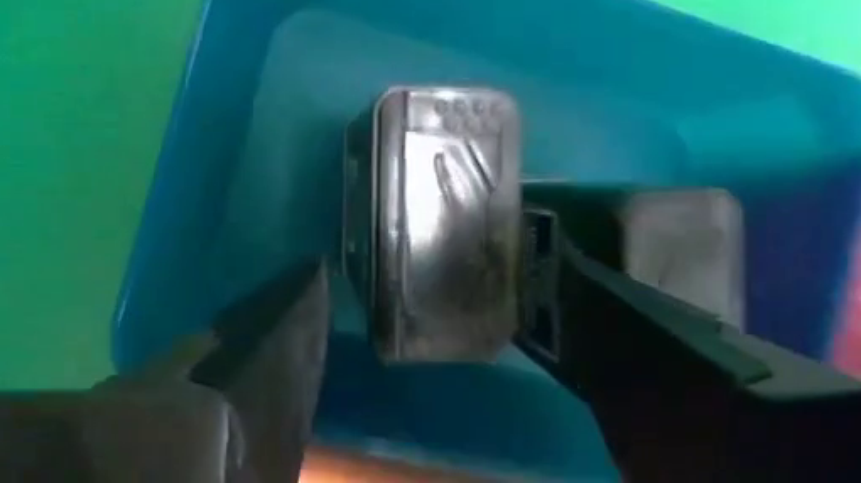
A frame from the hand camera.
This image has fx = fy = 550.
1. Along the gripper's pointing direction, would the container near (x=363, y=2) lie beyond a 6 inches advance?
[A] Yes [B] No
B
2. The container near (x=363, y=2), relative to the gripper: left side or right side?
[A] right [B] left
B
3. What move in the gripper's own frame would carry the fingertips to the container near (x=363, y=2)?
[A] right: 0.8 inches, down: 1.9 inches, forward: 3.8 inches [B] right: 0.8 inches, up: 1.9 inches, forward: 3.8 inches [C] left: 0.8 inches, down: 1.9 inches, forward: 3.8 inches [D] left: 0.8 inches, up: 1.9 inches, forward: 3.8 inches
D
